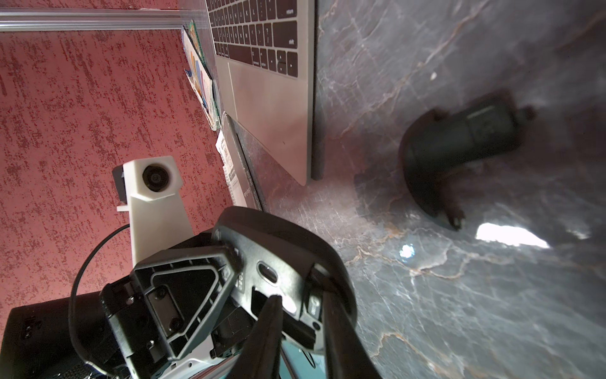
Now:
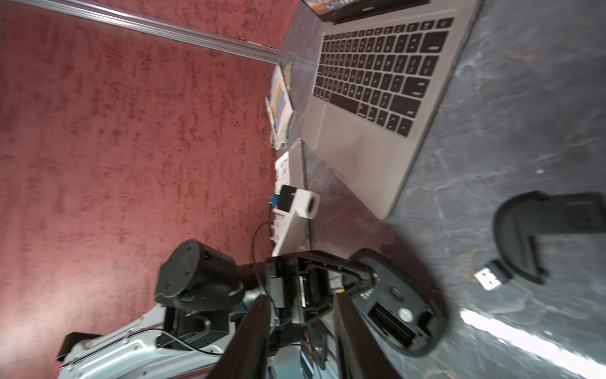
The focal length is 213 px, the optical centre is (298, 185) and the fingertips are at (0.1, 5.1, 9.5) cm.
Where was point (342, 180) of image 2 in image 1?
[264, 148]
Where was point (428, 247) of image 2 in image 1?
[351, 206]
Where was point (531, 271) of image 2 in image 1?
[442, 215]
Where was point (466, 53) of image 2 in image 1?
out of view
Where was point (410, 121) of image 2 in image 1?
[295, 54]
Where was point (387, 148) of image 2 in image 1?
[287, 97]
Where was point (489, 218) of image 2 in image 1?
[395, 157]
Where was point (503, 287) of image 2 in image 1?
[424, 238]
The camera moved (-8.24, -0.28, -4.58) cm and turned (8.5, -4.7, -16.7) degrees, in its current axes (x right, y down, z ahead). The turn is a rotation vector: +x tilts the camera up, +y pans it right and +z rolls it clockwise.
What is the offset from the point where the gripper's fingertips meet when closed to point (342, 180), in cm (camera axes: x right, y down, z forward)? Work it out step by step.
Same point in image 1: (264, 148)
Lens distortion: small
Corrected for the turn = (264, 148) rotated by (-8.5, 4.7, 16.7) degrees = (289, 174)
Disparity in x = 289 - 342 = -53 px
Pixels from centre = 289 - 298 = -9 px
Depth = (focal length * move right - pixels from centre * move ahead) / disparity = (213 * (-8.24) - (-9) * (-4.58)) / (-53) = (-1755.12 - 41.22) / (-53) = -1796.34 / (-53) = 33.9 cm
Right of the camera = (x - centre x) * depth / focal length = (342 - 298) * 33.9 / 213 = 7.0 cm
Down from the camera = (y - centre y) * depth / focal length = (180 - 185) * 33.9 / 213 = -0.8 cm
From the fingertips = (right, down, depth) - fingertips = (7.0, -0.8, 33.9) - (0.1, 5.1, 9.5) = (6.9, -5.9, 24.4) cm
Is that point where the fingertips would close? no
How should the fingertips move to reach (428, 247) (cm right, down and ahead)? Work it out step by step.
Same point in image 1: (351, 206)
Lens distortion: small
Corrected for the turn = (351, 206) rotated by (-8.5, 4.7, 16.7) degrees = (358, 257)
Disparity in x = 358 - 428 = -70 px
Pixels from centre = 358 - 298 = 60 px
Depth = (focal length * move right - pixels from centre * move ahead) / disparity = (213 * (-8.24) - 60 * (-4.58)) / (-70) = (-1755.12 - (-274.8)) / (-70) = -1480.32 / (-70) = 21.1 cm
Right of the camera ~ 12.9 cm
Down from the camera ~ 5.8 cm
From the fingertips = (right, down, depth) - fingertips = (12.9, 5.8, 21.1) - (0.1, 5.1, 9.5) = (12.8, 0.7, 11.6) cm
Is that point where the fingertips would close? no
